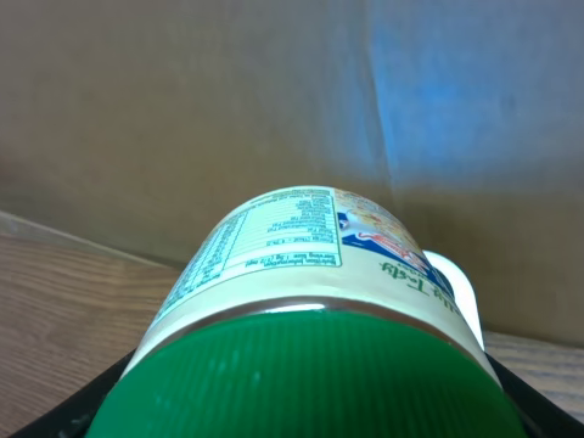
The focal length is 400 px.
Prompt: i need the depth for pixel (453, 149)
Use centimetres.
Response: 14.8 cm

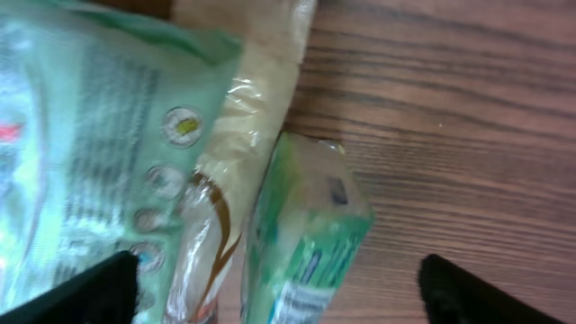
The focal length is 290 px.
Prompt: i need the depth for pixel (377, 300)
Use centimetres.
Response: 17.0 cm

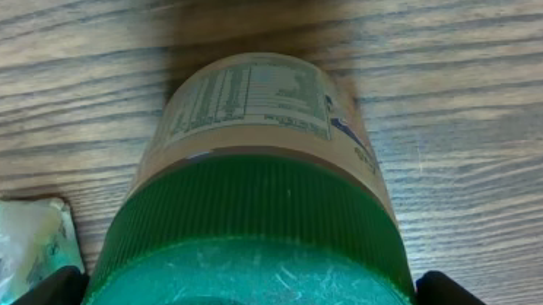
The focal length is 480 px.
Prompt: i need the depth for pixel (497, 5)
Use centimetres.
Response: 13.7 cm

